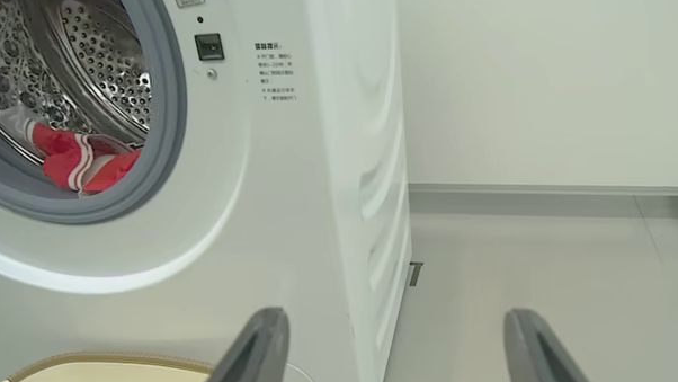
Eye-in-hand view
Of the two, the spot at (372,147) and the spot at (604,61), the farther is the spot at (604,61).
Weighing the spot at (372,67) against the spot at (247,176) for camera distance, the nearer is the spot at (247,176).
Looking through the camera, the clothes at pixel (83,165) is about sixty-eight centimetres away.
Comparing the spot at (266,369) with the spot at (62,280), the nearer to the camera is the spot at (266,369).
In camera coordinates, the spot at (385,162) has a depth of eighty-one centimetres.
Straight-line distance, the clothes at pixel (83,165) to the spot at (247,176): twenty-six centimetres.
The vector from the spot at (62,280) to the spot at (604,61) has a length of ninety-five centimetres.
